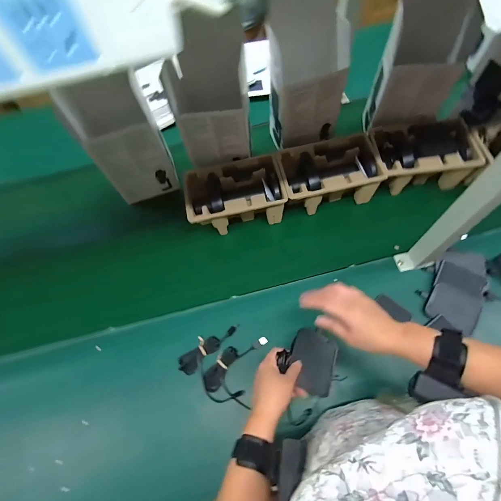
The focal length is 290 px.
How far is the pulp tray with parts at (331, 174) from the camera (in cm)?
71.5
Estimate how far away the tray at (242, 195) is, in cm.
71.2
